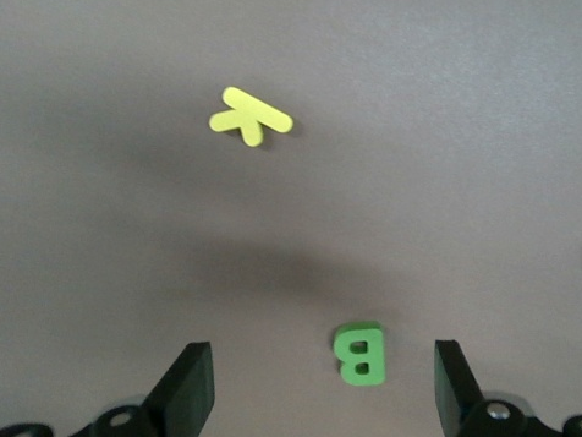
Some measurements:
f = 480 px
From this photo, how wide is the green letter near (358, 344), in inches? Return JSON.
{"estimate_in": 0.9}
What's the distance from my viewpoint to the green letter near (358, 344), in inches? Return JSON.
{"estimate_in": 9.5}
